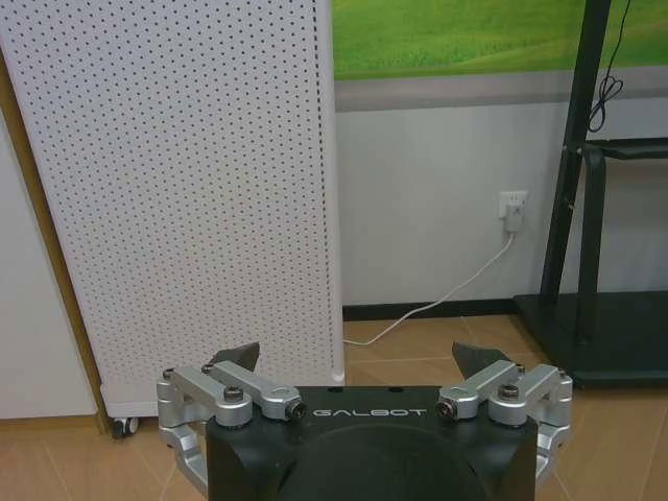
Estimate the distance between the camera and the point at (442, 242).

132.8 cm

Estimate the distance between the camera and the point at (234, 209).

76.9 cm

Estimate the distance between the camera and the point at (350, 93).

115.6 cm

